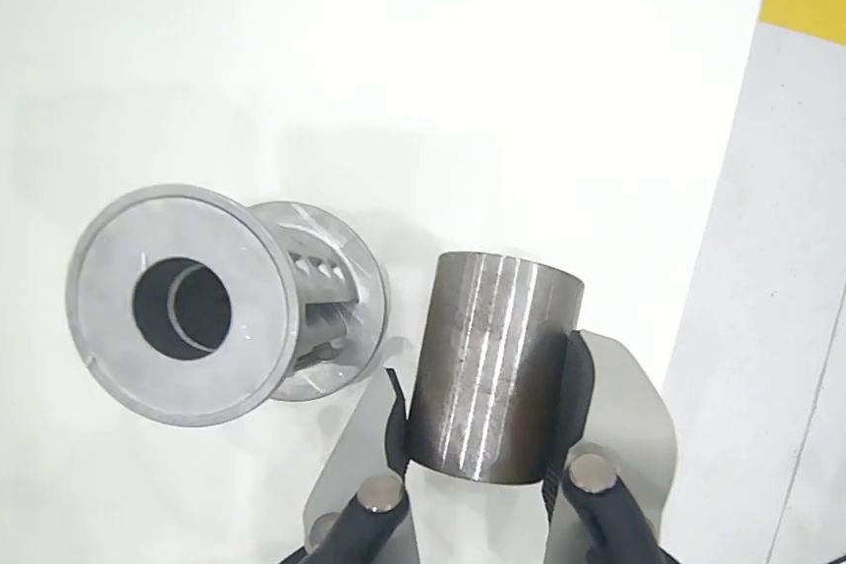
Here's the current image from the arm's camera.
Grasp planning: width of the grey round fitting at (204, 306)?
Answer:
4.4 centimetres
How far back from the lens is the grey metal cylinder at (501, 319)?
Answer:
10.5 centimetres, roughly.
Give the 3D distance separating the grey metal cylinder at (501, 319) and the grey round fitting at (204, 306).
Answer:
Roughly 6.5 centimetres in a straight line.
